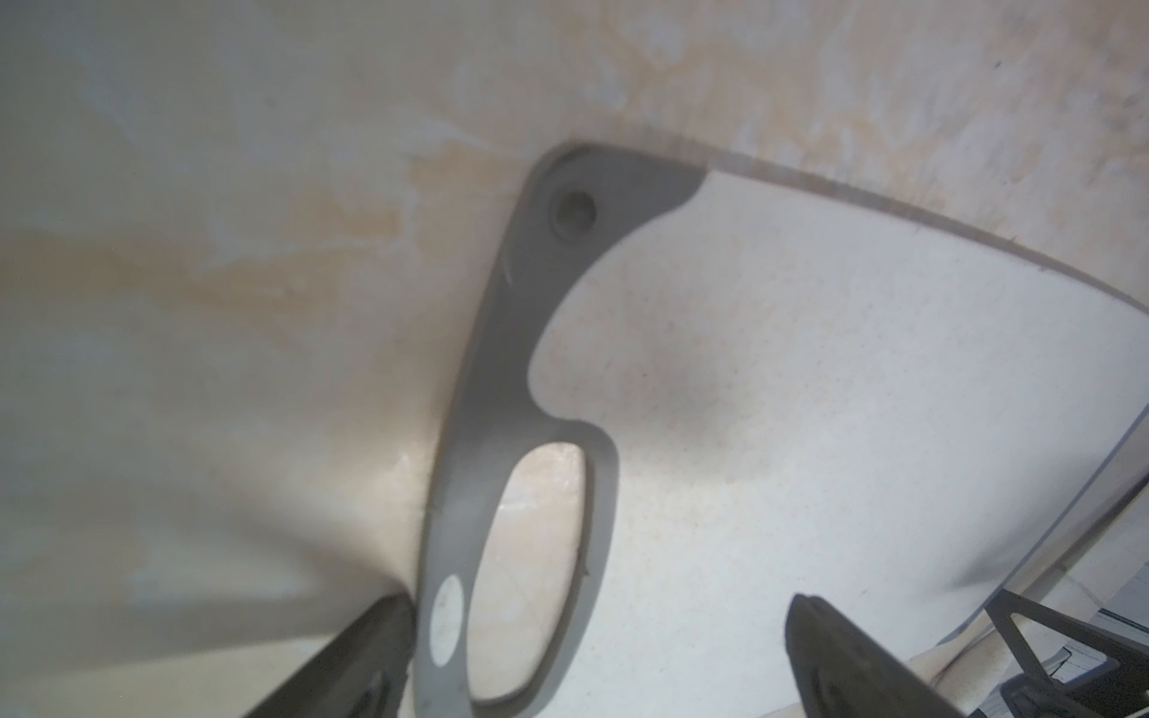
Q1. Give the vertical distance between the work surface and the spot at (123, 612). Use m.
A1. 0.000

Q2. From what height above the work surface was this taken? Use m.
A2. 0.067

